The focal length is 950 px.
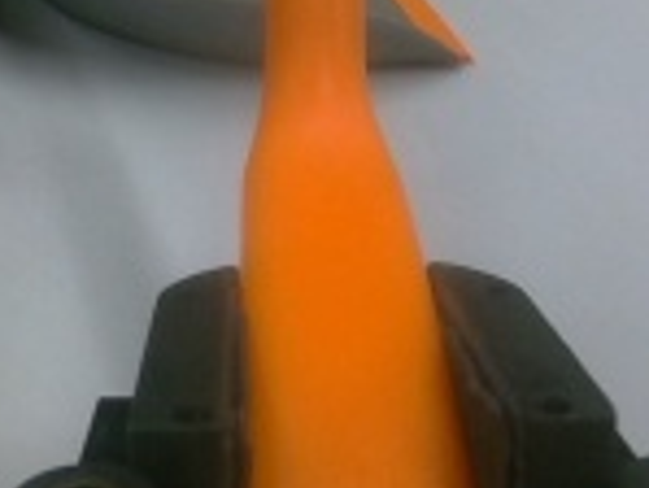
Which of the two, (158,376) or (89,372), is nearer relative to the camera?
(158,376)

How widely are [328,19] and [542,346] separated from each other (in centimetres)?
4.7

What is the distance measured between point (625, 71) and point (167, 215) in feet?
0.536

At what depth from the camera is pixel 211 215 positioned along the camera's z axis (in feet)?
0.793

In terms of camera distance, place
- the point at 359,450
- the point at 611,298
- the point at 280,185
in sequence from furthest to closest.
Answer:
the point at 611,298, the point at 280,185, the point at 359,450

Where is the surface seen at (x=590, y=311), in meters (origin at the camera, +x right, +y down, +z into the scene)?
(0.063, 0.017, 0.233)

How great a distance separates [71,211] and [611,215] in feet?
0.469

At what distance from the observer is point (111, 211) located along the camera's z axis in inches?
9.38

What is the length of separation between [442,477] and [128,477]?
27 mm

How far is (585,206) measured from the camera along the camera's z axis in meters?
0.263

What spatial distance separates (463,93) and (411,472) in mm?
229

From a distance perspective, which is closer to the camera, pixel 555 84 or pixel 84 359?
pixel 84 359

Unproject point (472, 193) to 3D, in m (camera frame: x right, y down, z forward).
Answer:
(0.039, -0.013, 0.261)

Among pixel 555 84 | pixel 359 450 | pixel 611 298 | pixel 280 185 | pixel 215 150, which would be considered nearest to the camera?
pixel 359 450

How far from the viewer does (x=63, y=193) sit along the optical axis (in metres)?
0.241

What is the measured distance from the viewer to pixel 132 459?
2.93 inches

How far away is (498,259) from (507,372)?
0.162 meters

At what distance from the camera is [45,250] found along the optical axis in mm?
225

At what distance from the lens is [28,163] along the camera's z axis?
24.9cm

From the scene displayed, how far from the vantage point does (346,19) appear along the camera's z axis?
11.3 centimetres

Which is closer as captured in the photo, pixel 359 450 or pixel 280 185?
pixel 359 450

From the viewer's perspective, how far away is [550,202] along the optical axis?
262 mm

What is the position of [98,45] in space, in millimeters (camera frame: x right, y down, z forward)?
(-71, -62, 293)
